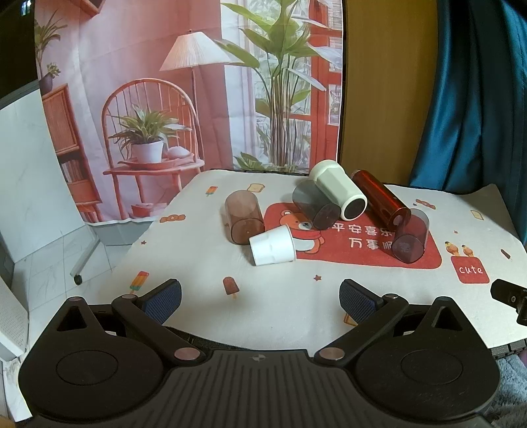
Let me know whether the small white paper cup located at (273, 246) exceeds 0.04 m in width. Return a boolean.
true
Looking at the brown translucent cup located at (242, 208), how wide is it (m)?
approx. 0.060 m
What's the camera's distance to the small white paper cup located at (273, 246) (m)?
approx. 0.380 m
